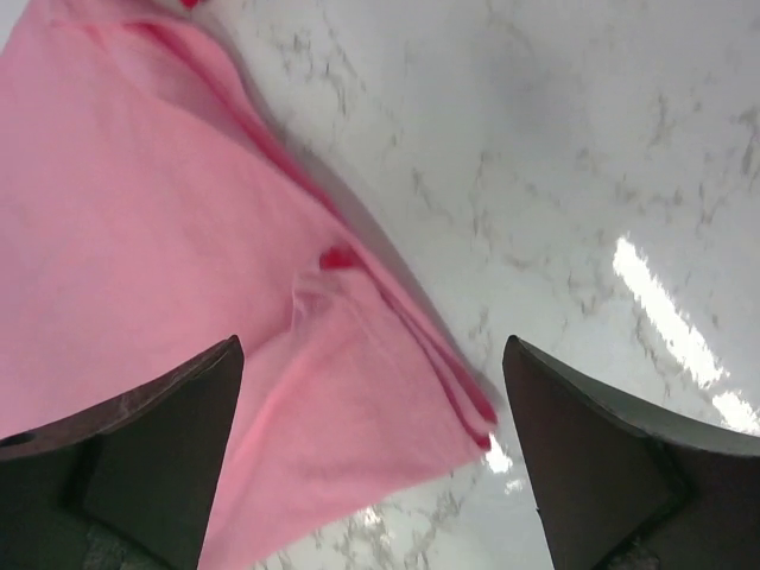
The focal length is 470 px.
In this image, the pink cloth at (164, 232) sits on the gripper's left.
